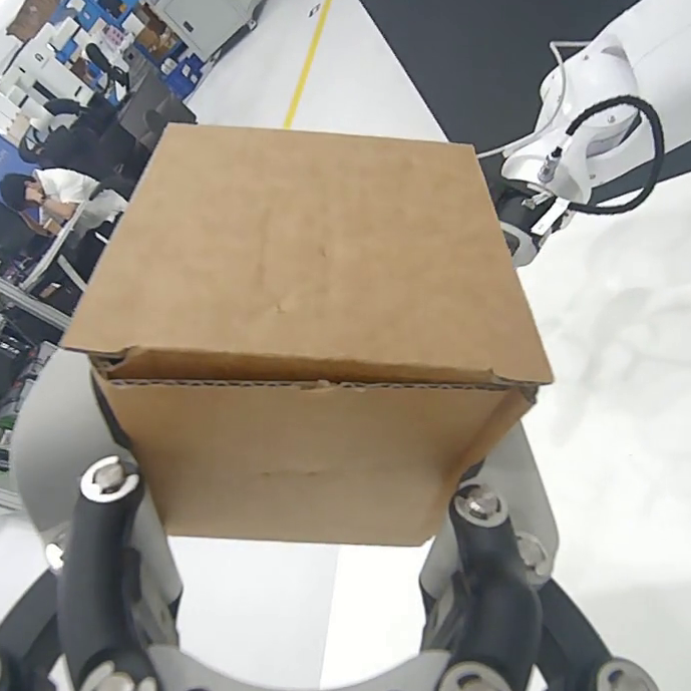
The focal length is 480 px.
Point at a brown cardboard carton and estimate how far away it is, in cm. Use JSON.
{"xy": [305, 324], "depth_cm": 8.3}
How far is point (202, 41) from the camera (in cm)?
536.0
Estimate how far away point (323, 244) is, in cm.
9.6
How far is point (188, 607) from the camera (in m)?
1.743
